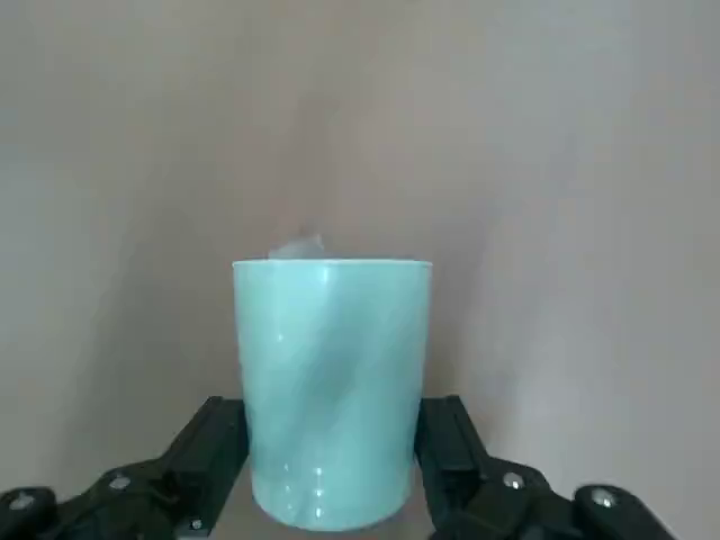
Operator: How far is the spot at pixel (312, 98) from me, looking through this camera (cm)? A rough figure will do.
Robot: Approximately 24 centimetres
Operator: What is the depth value of the spot at pixel (520, 264) (cm)? A rough figure will do.
Robot: Approximately 21 centimetres
Operator: Now find how far the spot at pixel (475, 412) is from the spot at pixel (520, 264). Measure in cm. A rough figure will do.
Robot: Approximately 7 centimetres
Operator: Work out how far the spot at pixel (312, 98) is from the spot at pixel (403, 55). Measure in cm. A rough figure will do.
Robot: Approximately 6 centimetres
Operator: What's the z-distance of the spot at pixel (560, 178) from the camera (cm)? A rough figure will do.
Robot: Approximately 22 centimetres
